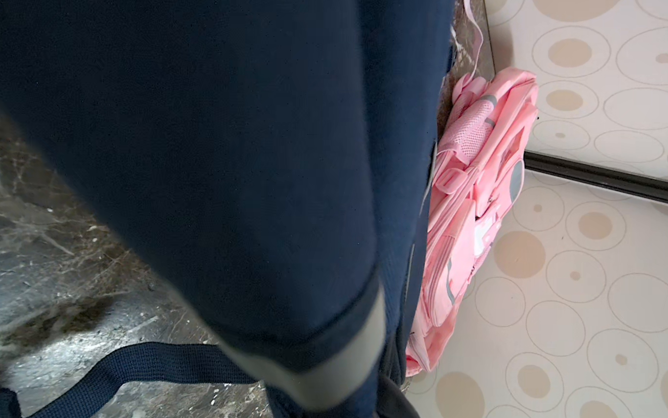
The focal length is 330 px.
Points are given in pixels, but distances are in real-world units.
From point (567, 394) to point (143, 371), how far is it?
30.20 inches

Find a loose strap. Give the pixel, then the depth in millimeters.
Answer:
[113, 377], 190 millimeters

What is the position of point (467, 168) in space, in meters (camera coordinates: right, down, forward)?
(0.168, -0.047, 0.414)

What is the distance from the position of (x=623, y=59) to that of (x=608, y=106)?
0.11 meters

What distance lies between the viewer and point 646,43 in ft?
1.43

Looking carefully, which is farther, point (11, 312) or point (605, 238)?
point (605, 238)

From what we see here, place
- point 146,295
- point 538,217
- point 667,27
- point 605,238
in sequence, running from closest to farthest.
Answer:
point 146,295
point 667,27
point 605,238
point 538,217

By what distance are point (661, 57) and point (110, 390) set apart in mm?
691

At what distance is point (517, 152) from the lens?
0.53m

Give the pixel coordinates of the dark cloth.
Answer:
(200,122)

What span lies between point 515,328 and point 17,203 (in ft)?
2.71

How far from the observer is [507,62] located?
0.58 metres

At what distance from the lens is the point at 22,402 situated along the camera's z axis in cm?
17.5

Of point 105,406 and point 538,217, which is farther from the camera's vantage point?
point 538,217

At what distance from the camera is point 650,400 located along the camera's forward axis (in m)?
0.58

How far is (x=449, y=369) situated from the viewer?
2.486 ft

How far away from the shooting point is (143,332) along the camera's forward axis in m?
0.21

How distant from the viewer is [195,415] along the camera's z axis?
271 mm

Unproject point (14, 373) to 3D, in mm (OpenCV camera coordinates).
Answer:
(-164, 79, 169)
